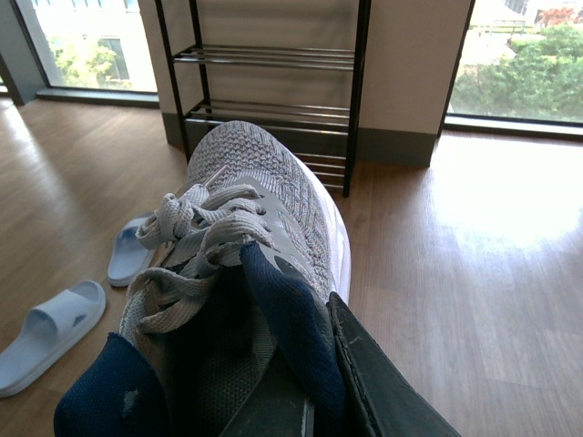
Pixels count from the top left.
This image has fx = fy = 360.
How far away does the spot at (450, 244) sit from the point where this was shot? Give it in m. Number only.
0.889
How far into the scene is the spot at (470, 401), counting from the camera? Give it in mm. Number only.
579
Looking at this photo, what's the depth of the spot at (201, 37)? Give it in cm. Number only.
110.2
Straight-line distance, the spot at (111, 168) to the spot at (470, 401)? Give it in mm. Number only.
1195
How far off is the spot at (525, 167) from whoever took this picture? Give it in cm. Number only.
121.8
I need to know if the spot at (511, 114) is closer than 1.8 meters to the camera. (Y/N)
Y.
